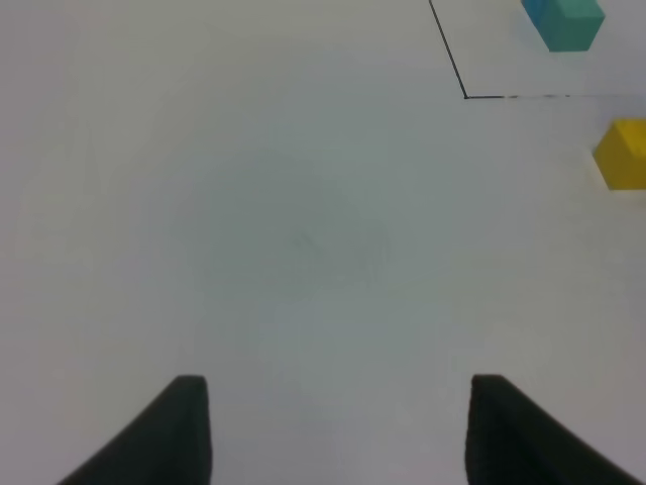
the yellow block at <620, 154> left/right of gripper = right
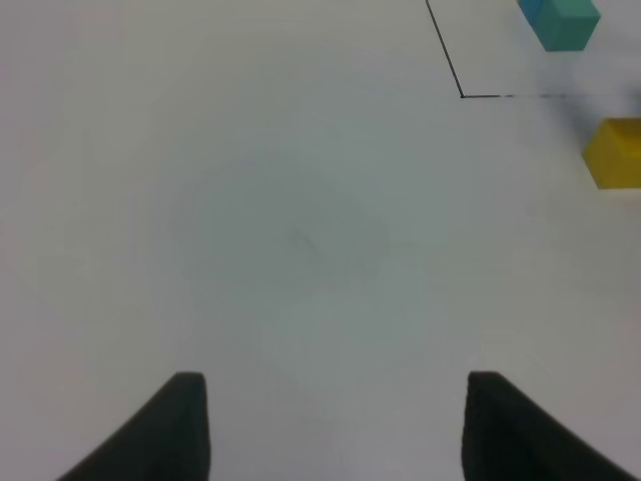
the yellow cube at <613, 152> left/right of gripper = right
